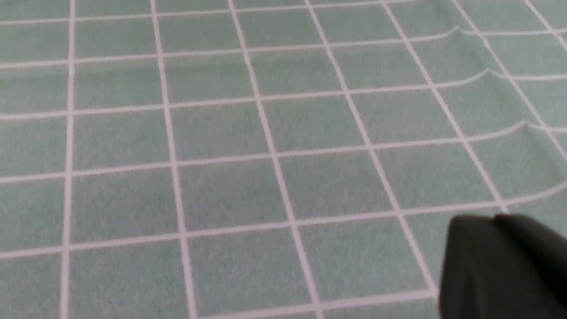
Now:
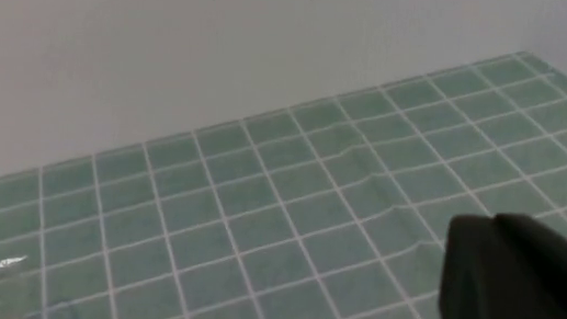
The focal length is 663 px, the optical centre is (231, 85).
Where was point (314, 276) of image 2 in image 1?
[305, 6]
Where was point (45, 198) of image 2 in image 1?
out of view
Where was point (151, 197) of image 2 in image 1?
out of view
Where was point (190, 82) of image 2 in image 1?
out of view
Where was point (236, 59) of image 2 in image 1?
out of view
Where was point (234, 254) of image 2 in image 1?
out of view
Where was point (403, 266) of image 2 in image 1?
[407, 12]
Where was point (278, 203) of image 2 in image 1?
out of view
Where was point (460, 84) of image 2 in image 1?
out of view
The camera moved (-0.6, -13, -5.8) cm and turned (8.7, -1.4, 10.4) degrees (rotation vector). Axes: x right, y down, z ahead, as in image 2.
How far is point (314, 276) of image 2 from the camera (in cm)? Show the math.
In image 1: (305, 6)
Lens distortion: small
Without the rotation = (305, 6) rotated by (-8.7, 1.4, -10.4) degrees = (314, 93)
Shift in y = 93 - 276 = -183 px
Pixels from centre = 93 - 85 = 8 px
Depth = (focal length * move down - pixels from centre * move ahead) / shift = (663 * (-13) - 8 * (-5.8)) / (-183) = (-8619 - (-46.4)) / (-183) = -8572.6 / (-183) = 46.8 cm
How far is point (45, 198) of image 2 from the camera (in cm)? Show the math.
In image 1: out of view, so can't triangulate
Depth by eye ~ 56.4 cm
